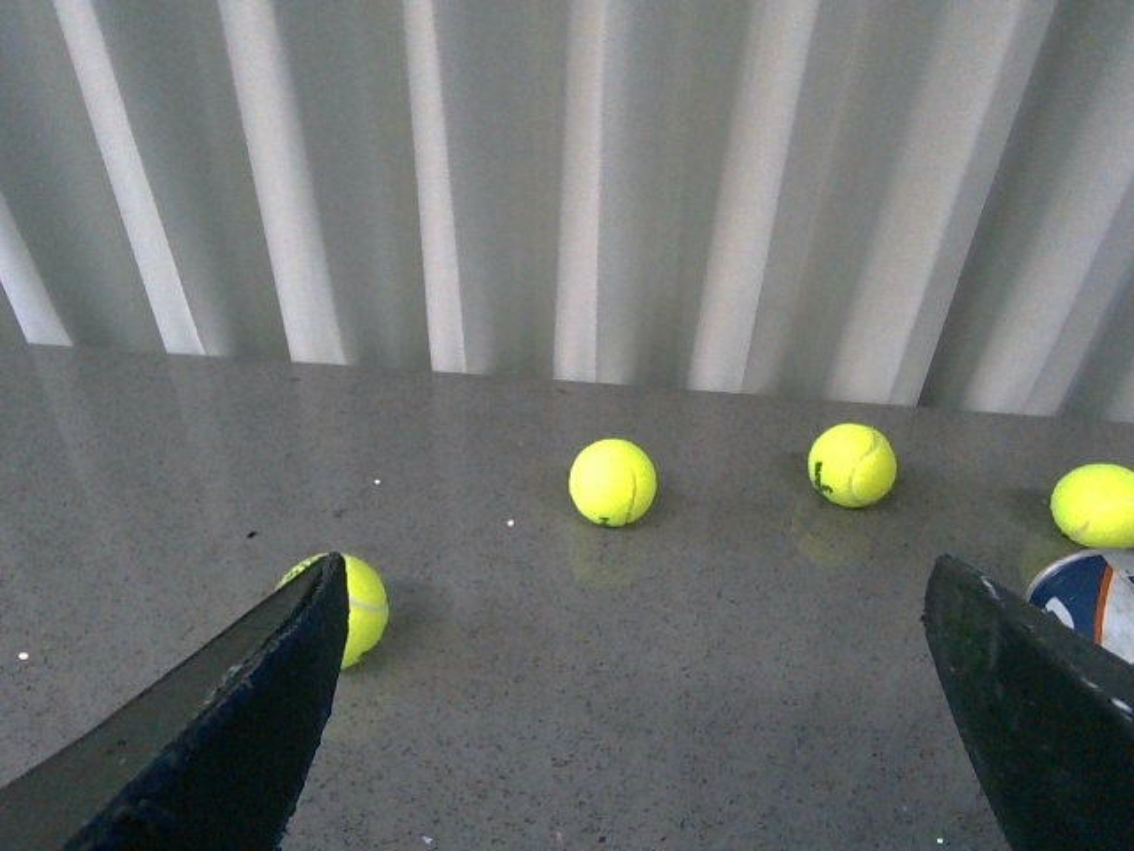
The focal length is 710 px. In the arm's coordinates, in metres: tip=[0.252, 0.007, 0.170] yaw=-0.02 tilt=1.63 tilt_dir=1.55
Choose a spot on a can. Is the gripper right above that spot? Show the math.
Can: pixel (1085, 589)
Spot straight below the gripper: below the image
Error right in the image ~ 0.260 m
Error up in the image ~ 0.200 m
Image right, in the arm's axes = (cos(yaw), sin(yaw)) = (cos(-0.02), sin(-0.02)) = (1.000, -0.020)
Image up, in the arm's axes = (-sin(yaw), cos(yaw)) = (0.020, 1.000)
Move = error right * image right + error up * image up = 0.260 * (1.000, -0.020) + 0.200 * (0.020, 1.000) = (0.264, 0.195) m
New position = tip + move = (0.252, 0.007) + (0.264, 0.195) = (0.516, 0.202) m
Length of the move = sqrt(0.264**2 + 0.195**2) = 0.328 m
Lined up (within 0.02 m)? 0.328 >= 0.02, so no
